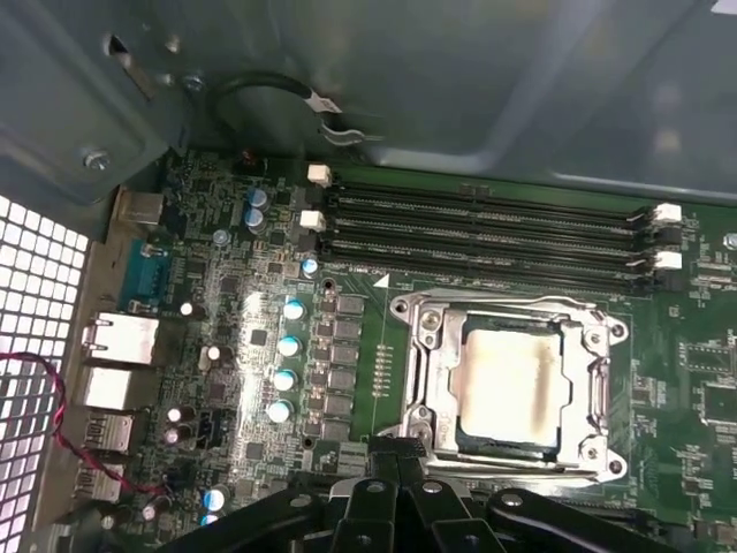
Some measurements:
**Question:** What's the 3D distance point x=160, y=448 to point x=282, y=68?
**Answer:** about 6.1 inches

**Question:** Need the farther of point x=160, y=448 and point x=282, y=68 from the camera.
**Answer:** point x=160, y=448

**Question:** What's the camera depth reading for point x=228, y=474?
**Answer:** about 7.3 inches

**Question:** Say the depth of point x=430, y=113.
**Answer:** about 6.9 inches

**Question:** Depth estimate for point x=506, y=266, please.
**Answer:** about 7.9 inches

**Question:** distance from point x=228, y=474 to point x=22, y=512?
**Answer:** about 2.7 inches

